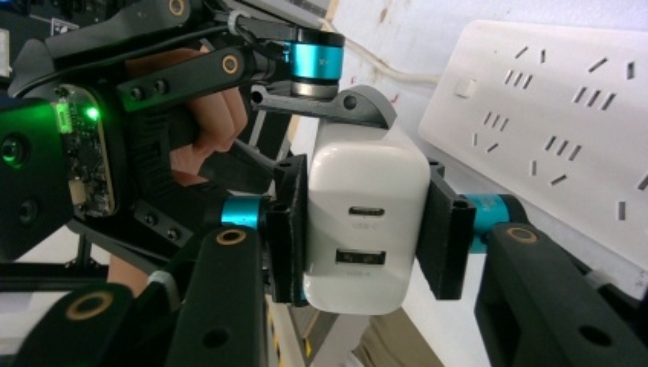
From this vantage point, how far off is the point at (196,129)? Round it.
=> 0.16 m
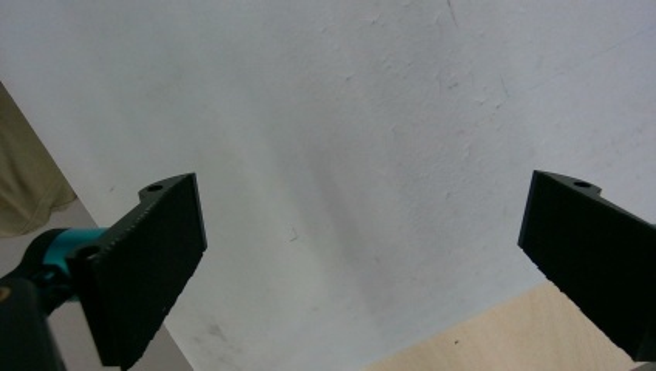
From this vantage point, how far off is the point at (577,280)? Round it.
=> 0.08 m
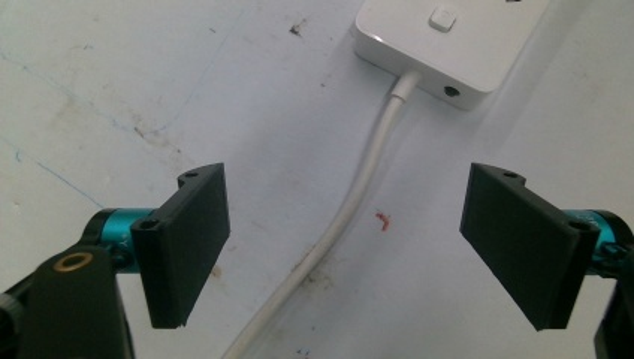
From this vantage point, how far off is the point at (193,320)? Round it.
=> 0.20 m
